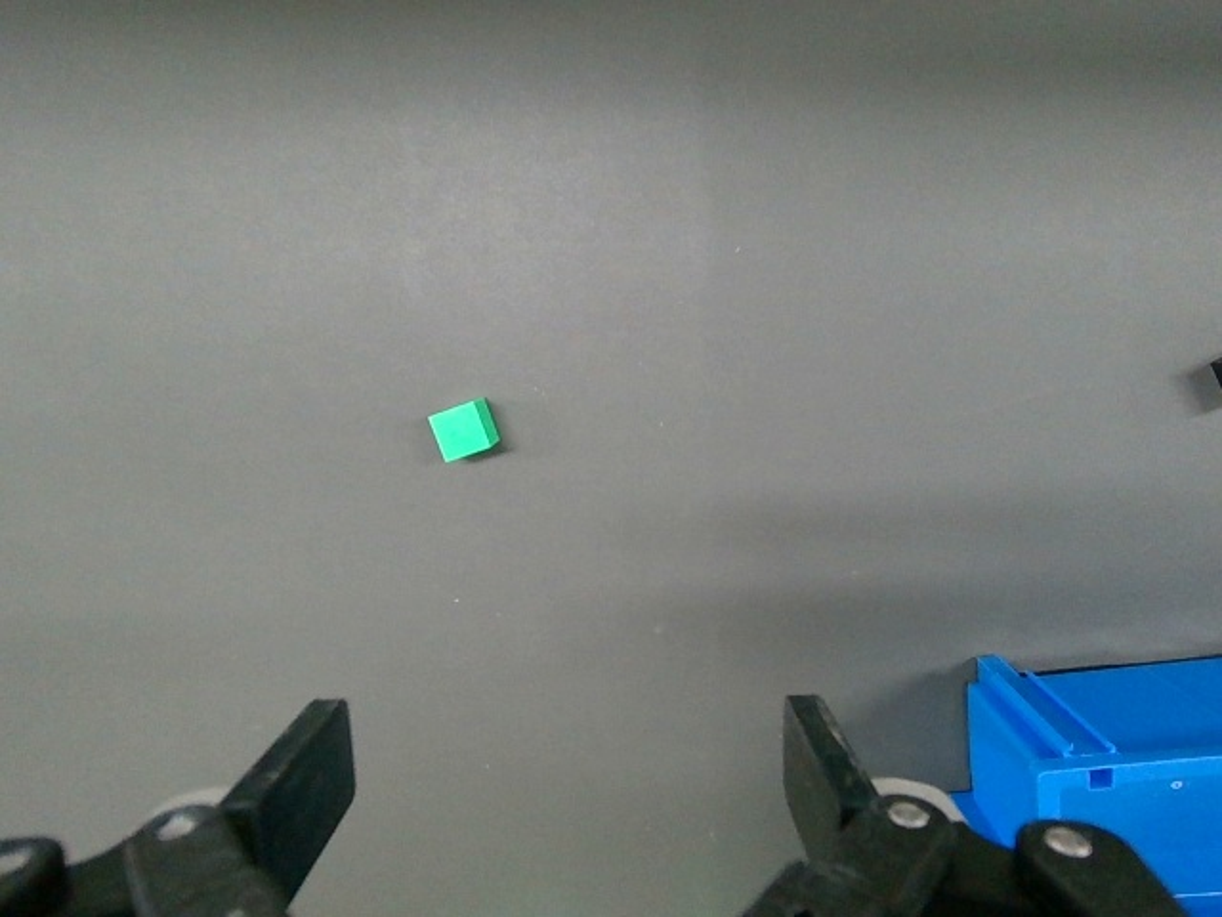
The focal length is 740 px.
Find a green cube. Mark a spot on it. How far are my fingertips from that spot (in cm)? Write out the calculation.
Where the fingertips would meet: pixel (570, 746), depth ≈ 16.4 cm
Green cube: pixel (464, 430), depth ≈ 52.6 cm
Forward = object depth - fingertip depth = 52.6 - 16.4 = 36.2 cm
Right of the fingertips ≈ -9.7 cm
Down from the fingertips ≈ -8.8 cm
Straight-line distance = √(forward² + right² + down²) = √(36.2² + (-9.7)² + (-8.8)²) = 38.5 cm
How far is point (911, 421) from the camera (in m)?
0.541
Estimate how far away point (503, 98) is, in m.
0.514
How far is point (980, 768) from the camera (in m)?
0.557
